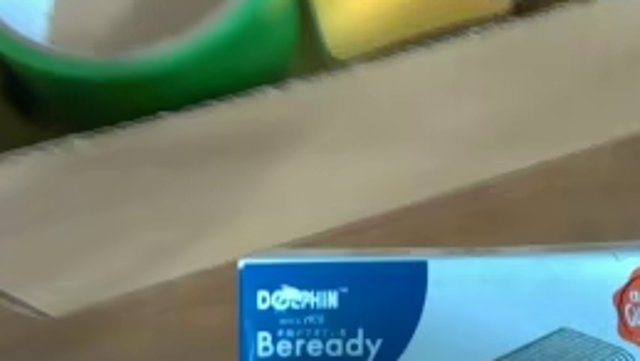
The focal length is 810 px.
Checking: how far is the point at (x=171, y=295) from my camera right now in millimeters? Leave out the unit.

249

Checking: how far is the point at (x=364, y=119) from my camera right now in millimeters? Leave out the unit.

177

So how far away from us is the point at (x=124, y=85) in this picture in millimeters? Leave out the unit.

222

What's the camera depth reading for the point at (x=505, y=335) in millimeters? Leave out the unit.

84

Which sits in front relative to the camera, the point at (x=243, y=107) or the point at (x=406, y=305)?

point at (x=406, y=305)

